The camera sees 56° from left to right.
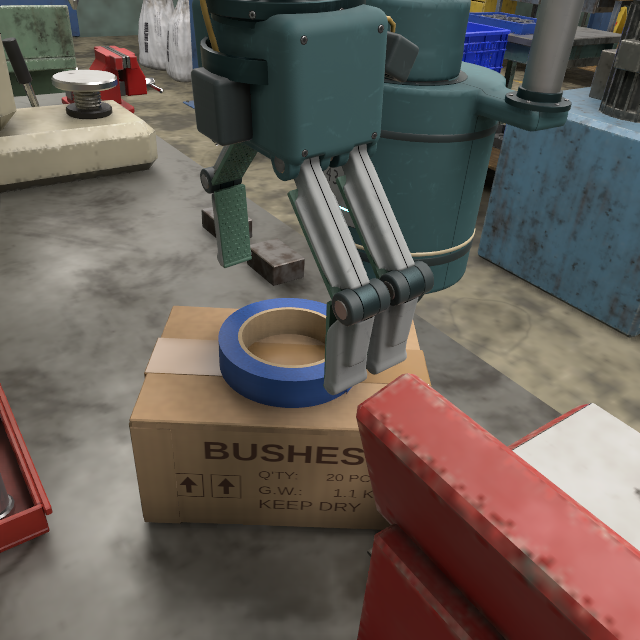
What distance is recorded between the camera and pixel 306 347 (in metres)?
0.499

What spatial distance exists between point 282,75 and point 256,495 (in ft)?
0.992

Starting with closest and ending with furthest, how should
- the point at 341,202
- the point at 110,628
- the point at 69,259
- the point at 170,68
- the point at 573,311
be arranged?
the point at 110,628, the point at 69,259, the point at 341,202, the point at 573,311, the point at 170,68

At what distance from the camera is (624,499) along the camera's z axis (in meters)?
0.416

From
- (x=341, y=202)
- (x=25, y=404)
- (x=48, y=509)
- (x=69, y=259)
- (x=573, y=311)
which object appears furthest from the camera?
(x=573, y=311)

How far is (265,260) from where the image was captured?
2.609ft

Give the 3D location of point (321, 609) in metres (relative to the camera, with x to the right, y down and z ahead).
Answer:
(0.001, 0.204, 0.426)

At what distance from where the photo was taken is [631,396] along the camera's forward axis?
2.013 metres

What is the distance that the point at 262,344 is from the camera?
499mm

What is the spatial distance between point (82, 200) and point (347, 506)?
2.467 feet

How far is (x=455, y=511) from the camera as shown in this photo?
0.258 meters

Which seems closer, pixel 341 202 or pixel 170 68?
pixel 341 202

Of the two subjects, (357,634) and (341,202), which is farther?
(341,202)

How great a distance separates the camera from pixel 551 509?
0.246 meters

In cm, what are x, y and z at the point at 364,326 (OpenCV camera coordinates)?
(2.5, 0.4, 34.5)

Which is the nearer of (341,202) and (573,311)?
(341,202)

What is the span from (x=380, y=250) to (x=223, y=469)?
0.674 ft

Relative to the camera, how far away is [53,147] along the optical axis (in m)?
0.997

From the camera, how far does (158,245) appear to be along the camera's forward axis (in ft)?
2.876

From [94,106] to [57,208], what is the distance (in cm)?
23.3

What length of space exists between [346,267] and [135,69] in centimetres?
131.3

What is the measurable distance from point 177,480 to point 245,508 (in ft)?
0.190

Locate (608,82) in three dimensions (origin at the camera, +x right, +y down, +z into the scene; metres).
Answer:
(1.075, -0.885, 2.251)
